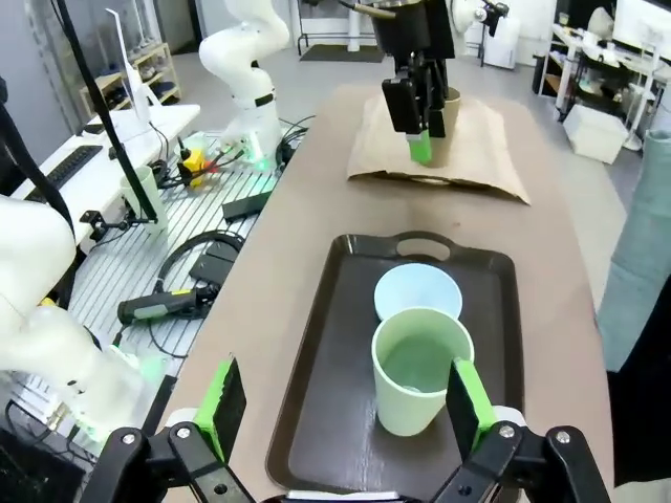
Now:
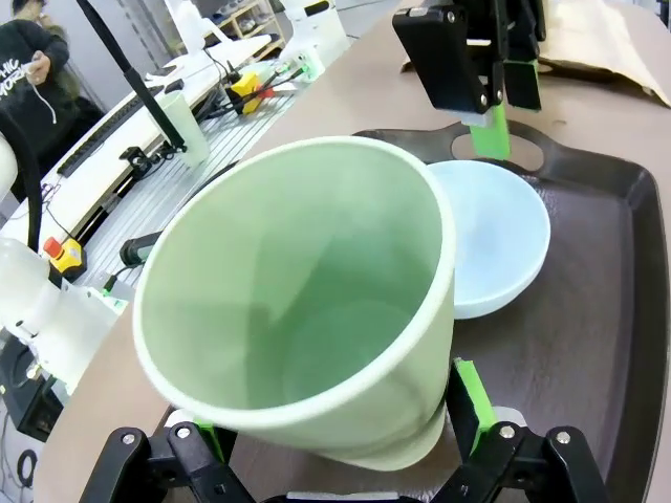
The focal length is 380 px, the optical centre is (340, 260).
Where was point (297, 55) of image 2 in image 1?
[239, 138]
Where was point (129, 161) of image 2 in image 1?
[91, 225]
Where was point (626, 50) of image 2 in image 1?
[503, 159]
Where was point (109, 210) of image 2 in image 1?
[74, 269]
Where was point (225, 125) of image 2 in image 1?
[175, 195]
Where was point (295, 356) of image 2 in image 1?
[382, 364]
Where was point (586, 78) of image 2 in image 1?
[473, 187]
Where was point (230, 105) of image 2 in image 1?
[179, 177]
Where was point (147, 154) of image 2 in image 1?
[105, 218]
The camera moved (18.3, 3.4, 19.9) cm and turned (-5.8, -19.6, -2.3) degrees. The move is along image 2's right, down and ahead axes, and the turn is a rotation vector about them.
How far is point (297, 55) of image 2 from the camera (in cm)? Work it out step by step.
Match in image 1: (239, 138)
Lens distortion: too large to triangulate
Depth ≈ 81.4 cm
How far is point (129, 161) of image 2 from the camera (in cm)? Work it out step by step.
Match in image 1: (91, 225)
Lens distortion: too large to triangulate
Depth ≈ 80.5 cm
